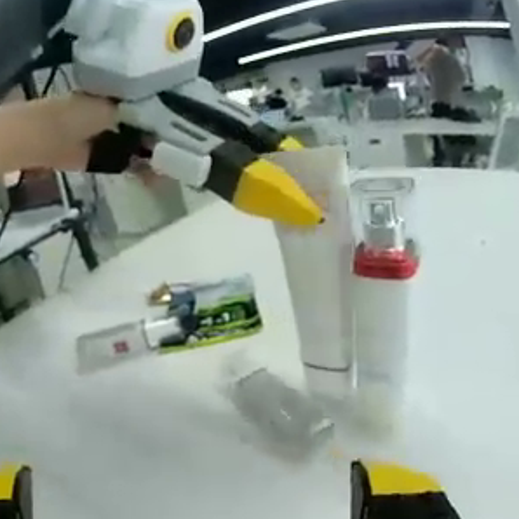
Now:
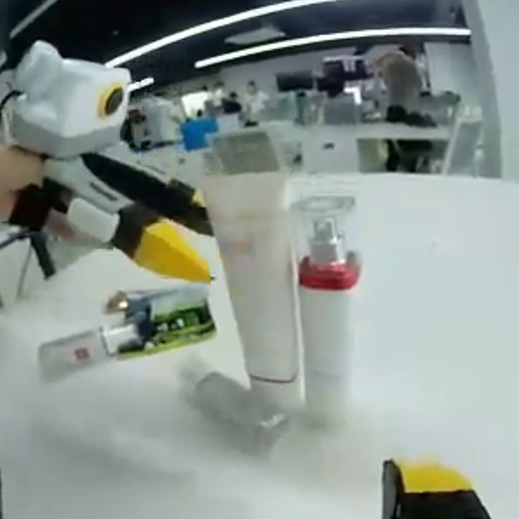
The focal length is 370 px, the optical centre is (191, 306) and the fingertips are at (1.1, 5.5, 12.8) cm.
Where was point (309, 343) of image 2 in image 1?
[362, 338]
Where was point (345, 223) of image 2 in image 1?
[404, 207]
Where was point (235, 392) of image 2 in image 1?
[280, 392]
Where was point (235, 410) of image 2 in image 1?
[278, 413]
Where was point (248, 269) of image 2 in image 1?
[305, 251]
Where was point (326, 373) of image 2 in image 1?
[378, 372]
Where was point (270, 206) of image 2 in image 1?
[331, 182]
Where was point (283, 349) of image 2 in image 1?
[340, 338]
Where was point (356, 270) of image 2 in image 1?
[415, 259]
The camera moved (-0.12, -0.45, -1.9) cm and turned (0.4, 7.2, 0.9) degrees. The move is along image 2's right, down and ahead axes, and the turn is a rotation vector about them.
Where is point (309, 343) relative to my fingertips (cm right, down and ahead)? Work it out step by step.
In image 1: (362, 338)
Lens distortion: too large to triangulate
Depth ≈ 24.1 cm
Right of the camera ≈ 8.0 cm
Down from the camera ≈ 2.6 cm
Offset = (right, down, depth) - fingertips = (8.0, 2.6, 24.1) - (1.1, 5.5, 12.8) = (6.9, -2.9, 11.3) cm
Between the fingers? no
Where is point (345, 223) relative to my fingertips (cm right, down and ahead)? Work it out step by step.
In image 1: (404, 207)
Lens distortion: too large to triangulate
Depth ≈ 19.7 cm
Right of the camera ≈ 8.9 cm
Down from the camera ≈ -4.8 cm
Offset = (right, down, depth) - fingertips = (8.9, -4.8, 19.7) - (1.1, 5.5, 12.8) = (7.8, -10.3, 6.9) cm
Between the fingers? no
